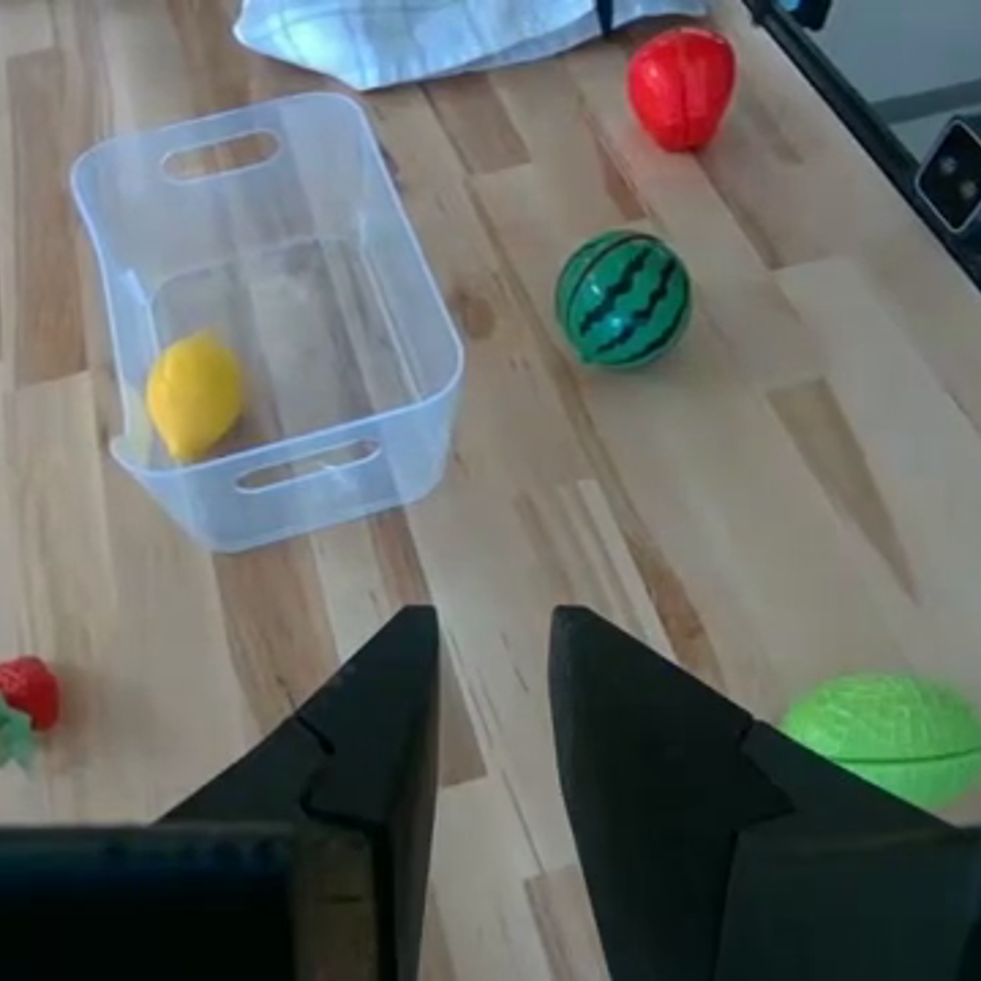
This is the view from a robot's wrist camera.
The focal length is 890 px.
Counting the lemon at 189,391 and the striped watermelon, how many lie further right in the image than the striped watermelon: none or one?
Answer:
none
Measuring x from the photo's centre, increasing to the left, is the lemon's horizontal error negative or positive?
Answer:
positive
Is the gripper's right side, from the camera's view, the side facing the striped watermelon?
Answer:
yes
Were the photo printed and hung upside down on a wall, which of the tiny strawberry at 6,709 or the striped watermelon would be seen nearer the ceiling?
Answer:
the tiny strawberry
